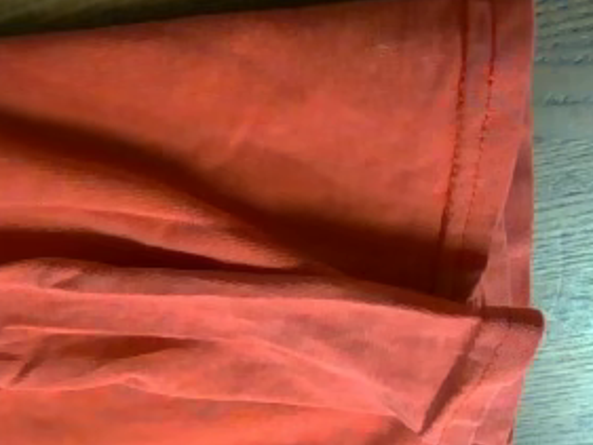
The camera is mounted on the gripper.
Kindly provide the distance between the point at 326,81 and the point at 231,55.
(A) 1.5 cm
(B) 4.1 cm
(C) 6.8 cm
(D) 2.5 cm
(D) 2.5 cm

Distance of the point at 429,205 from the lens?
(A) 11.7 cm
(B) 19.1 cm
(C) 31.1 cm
(B) 19.1 cm

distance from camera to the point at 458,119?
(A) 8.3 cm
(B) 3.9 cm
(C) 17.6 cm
(C) 17.6 cm

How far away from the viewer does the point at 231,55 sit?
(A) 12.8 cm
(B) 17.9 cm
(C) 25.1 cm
(B) 17.9 cm

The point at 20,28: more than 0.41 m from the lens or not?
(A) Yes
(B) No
(B) No

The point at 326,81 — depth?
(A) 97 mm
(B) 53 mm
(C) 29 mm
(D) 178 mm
(D) 178 mm

